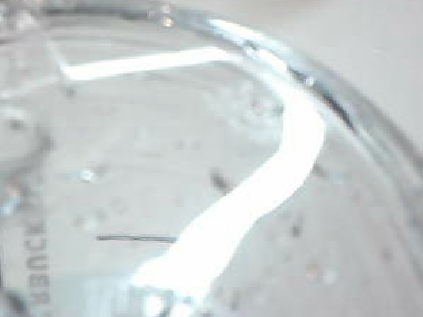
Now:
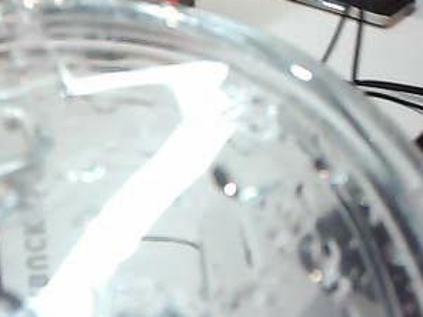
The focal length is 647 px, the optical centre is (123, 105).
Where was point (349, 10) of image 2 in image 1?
out of view
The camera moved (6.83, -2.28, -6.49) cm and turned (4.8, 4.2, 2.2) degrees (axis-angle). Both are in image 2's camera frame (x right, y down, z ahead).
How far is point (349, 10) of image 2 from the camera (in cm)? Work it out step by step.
Match in image 1: out of view, so can't triangulate
Depth ≈ 59.9 cm
